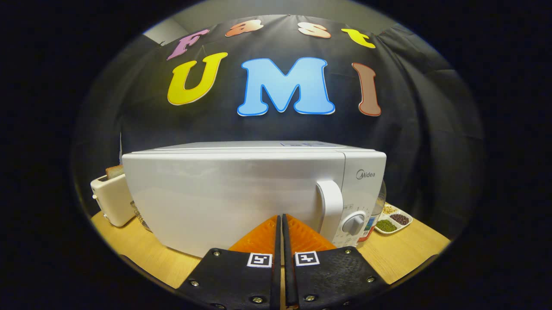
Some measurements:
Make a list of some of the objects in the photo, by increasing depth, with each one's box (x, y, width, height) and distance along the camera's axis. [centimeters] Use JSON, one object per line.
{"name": "white microwave oven", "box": [122, 141, 264, 116], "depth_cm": 13.4}
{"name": "yellow letter U", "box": [167, 52, 61, 53], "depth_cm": 43.4}
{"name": "blue letter M", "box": [237, 57, 98, 59], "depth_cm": 43.4}
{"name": "brown letter I", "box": [352, 62, 29, 54], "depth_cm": 46.6}

